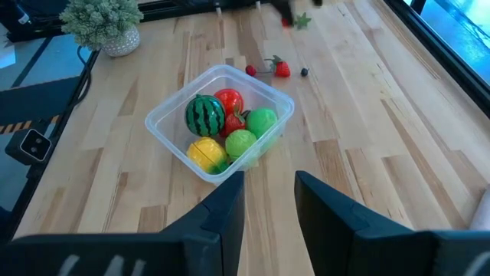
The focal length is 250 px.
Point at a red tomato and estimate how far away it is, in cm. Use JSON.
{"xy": [230, 98], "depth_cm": 39.5}
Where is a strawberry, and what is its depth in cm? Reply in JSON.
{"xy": [235, 121], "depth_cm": 37.8}
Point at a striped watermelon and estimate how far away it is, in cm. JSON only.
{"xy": [204, 110], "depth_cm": 37.2}
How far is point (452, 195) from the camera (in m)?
0.330
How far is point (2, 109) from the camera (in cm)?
53.7
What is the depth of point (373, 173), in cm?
35.9
